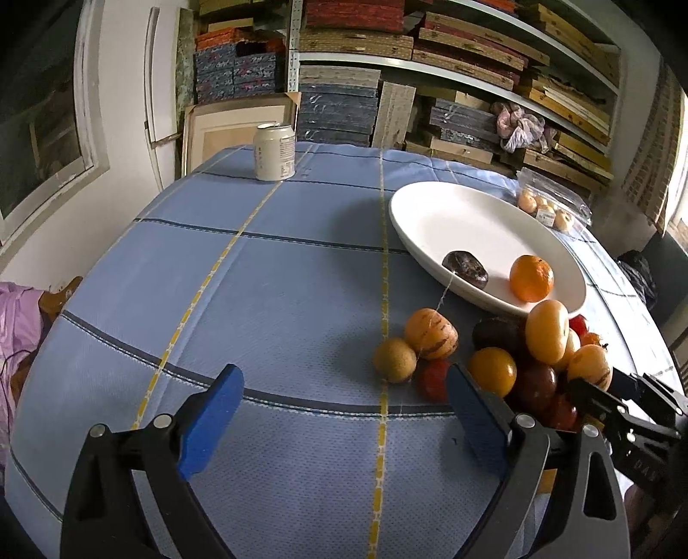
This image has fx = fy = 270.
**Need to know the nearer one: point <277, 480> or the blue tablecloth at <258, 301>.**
It's point <277, 480>.

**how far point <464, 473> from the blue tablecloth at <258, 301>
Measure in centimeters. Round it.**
Close to 20 centimeters.

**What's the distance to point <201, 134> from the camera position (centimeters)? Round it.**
Maybe 106 centimeters.

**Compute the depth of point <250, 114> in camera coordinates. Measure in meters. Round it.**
The camera is 1.02 meters from point <250, 114>.

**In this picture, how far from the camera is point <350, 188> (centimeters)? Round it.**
Roughly 38 centimeters.

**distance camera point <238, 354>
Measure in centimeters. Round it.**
The depth is 17 centimeters.

